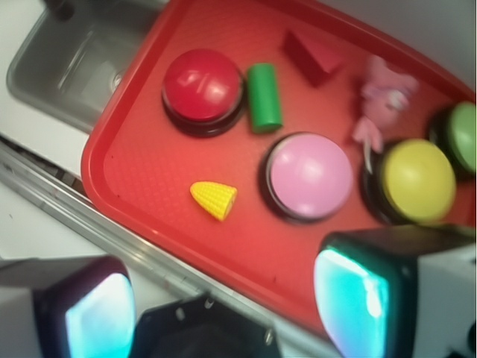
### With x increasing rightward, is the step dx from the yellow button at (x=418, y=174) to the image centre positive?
no

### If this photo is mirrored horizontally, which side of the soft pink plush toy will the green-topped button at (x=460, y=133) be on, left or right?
left

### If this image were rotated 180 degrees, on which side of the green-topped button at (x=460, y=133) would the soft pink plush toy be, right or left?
right

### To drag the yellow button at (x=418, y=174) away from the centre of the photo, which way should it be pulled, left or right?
right

